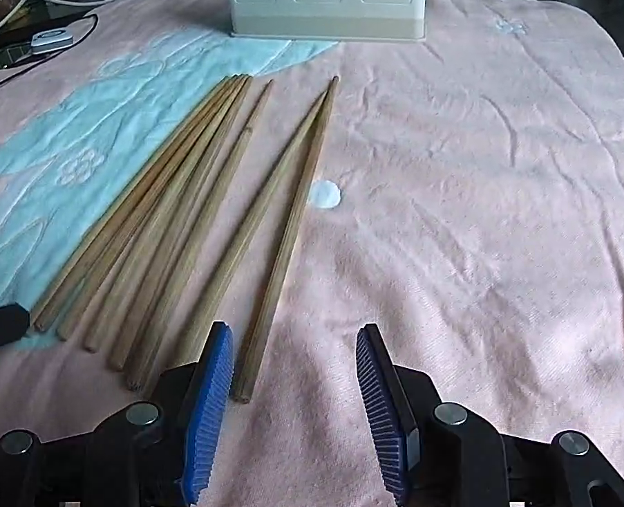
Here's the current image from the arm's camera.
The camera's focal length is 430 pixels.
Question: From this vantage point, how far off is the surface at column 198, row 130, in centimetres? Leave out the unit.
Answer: 26.6

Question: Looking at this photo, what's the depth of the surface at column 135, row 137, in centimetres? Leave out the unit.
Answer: 27.6

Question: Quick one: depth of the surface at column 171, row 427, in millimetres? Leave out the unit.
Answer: 78

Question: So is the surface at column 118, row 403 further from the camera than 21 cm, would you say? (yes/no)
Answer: No

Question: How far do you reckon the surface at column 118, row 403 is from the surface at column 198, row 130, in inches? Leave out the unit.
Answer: 7.2

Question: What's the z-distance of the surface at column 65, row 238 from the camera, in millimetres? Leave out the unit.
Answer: 216

